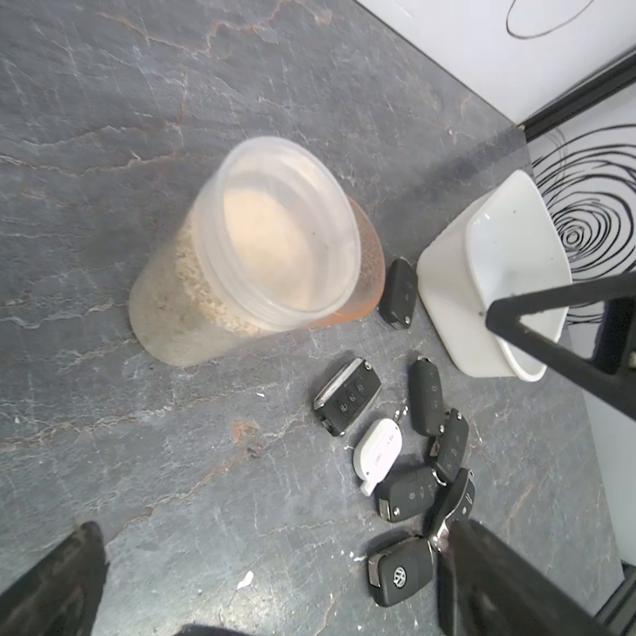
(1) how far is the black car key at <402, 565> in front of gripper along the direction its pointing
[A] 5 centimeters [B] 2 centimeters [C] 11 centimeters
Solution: [C] 11 centimeters
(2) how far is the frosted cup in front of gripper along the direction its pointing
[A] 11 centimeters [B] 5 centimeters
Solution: [B] 5 centimeters
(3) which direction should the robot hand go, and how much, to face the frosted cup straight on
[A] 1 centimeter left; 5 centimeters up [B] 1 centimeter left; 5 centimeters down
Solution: [A] 1 centimeter left; 5 centimeters up
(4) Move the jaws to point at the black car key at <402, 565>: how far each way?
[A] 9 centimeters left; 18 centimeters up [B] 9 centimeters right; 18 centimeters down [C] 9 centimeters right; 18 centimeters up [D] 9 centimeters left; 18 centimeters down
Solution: [B] 9 centimeters right; 18 centimeters down
